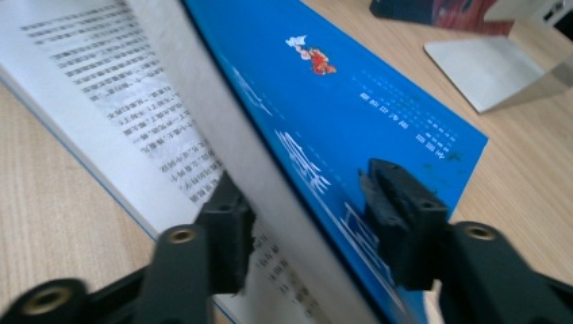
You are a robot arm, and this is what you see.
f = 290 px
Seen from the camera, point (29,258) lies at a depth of 0.116 meters.
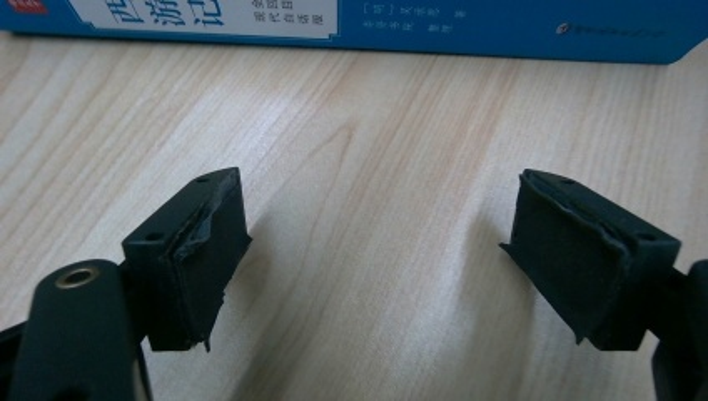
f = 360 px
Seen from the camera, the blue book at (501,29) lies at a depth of 0.117 meters.
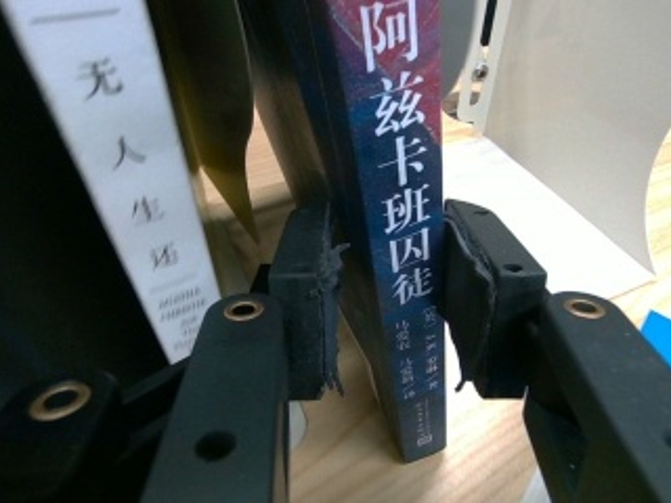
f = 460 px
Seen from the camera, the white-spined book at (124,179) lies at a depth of 0.066 meters.
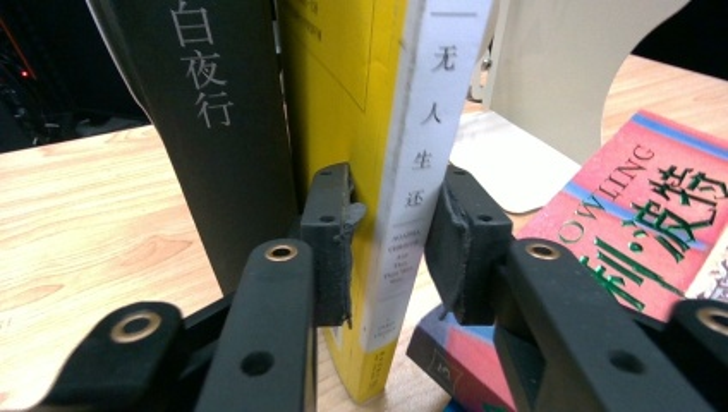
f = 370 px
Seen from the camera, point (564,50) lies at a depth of 0.259 meters.
